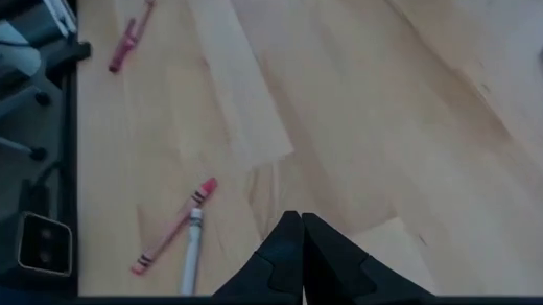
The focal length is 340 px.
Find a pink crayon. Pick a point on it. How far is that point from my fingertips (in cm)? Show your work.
Where the fingertips would meet: pixel (303, 224), depth ≈ 10.9 cm
Pink crayon: pixel (146, 259), depth ≈ 25.5 cm
Ahead = object depth − fingertip depth = 25.5 − 10.9 = 14.6 cm
Right of the fingertips ≈ -10.3 cm
Down from the fingertips ≈ 5.1 cm
Total distance = √(ahead² + right² + down²) = √(14.6² + (-10.3)² + 5.1²) = 18.6 cm
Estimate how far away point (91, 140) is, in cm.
33.5
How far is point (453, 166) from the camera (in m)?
0.23
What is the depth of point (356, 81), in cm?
28.5
